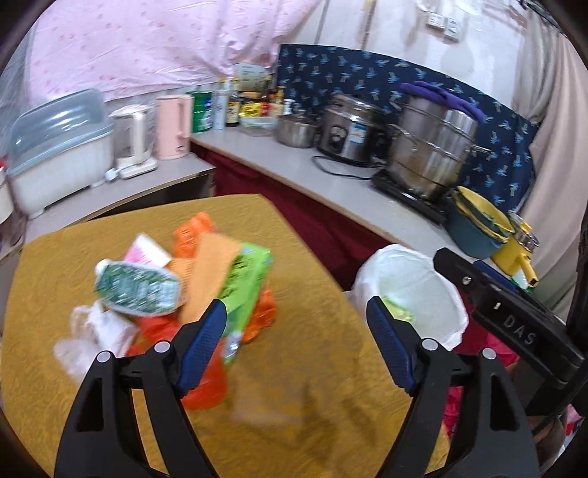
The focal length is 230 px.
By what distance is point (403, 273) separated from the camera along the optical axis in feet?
1.62

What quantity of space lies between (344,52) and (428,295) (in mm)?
1093

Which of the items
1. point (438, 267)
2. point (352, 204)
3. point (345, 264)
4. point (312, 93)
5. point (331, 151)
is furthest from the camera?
point (312, 93)

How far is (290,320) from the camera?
0.31 metres

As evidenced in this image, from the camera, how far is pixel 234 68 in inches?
35.95

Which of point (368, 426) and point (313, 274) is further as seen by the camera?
point (313, 274)

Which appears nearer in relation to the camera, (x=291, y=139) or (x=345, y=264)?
(x=345, y=264)

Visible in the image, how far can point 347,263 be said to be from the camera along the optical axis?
2.443 feet

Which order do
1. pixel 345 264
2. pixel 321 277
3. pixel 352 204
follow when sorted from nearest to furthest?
pixel 321 277 → pixel 352 204 → pixel 345 264

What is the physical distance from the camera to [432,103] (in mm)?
463

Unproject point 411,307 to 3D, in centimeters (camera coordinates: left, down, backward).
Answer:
(-29.8, 17.7, -50.3)

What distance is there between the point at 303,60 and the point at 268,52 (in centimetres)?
21.6

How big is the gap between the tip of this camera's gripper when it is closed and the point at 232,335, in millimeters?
157

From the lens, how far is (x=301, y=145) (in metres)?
0.88

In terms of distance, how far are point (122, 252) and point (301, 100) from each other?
117.0 centimetres

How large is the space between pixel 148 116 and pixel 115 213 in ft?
1.12

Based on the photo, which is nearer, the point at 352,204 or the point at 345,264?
the point at 352,204

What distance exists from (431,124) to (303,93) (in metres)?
0.81

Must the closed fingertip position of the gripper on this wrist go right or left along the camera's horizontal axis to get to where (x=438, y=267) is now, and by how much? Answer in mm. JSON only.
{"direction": "right", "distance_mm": 95}

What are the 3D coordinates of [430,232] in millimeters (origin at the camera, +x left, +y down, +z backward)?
(-393, -17, -570)

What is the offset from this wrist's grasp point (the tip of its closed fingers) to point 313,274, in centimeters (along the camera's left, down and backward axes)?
(-3.3, 3.0, -26.8)

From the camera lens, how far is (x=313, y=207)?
71.2 cm

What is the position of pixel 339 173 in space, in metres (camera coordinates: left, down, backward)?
(-0.151, -0.222, -0.739)

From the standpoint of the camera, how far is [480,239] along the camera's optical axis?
47.1 centimetres

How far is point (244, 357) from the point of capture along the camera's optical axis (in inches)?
10.01

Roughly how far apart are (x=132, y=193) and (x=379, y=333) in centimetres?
68.1

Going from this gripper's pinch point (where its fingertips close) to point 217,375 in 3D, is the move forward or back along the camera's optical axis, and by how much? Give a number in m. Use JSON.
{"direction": "forward", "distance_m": 0.042}
